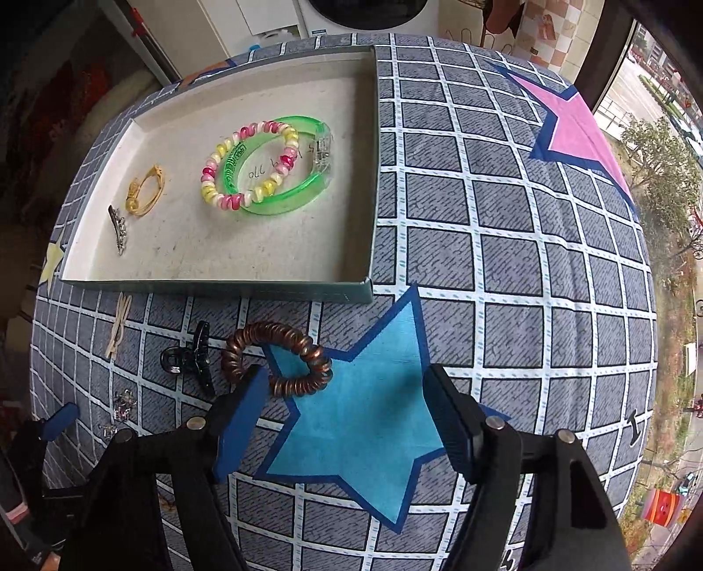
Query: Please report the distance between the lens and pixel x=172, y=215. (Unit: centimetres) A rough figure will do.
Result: The camera is 17 cm from pixel x=172, y=215.
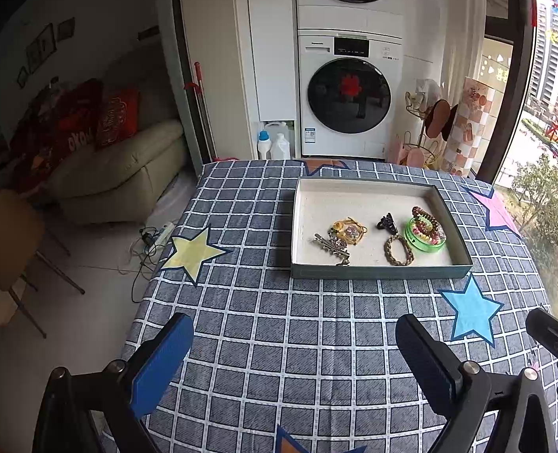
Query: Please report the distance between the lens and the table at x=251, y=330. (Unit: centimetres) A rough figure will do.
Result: The camera is 30 cm from the table at x=251, y=330.
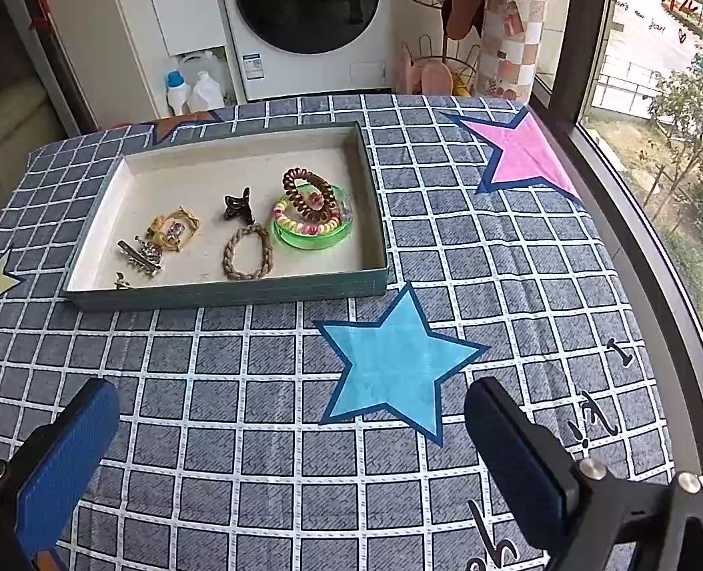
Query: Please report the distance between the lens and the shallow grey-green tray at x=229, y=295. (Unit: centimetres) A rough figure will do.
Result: The camera is 33 cm from the shallow grey-green tray at x=229, y=295.
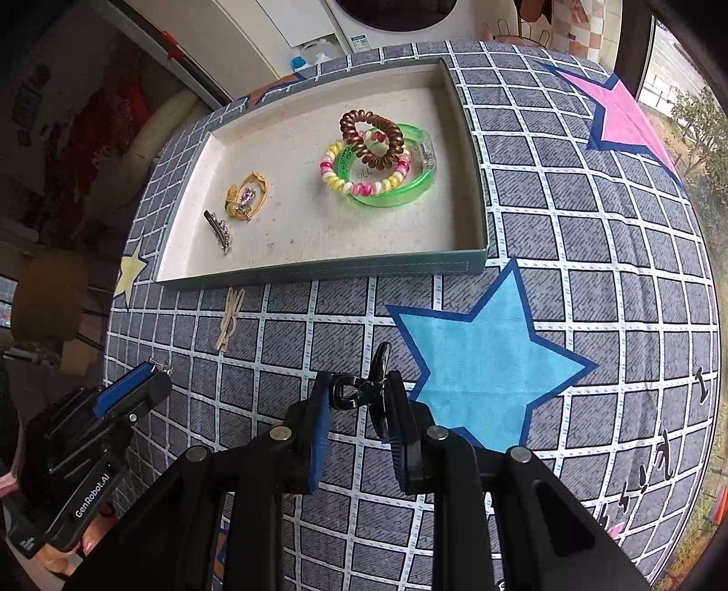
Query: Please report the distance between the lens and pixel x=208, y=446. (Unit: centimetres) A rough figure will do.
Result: The camera is 21 cm from pixel x=208, y=446.
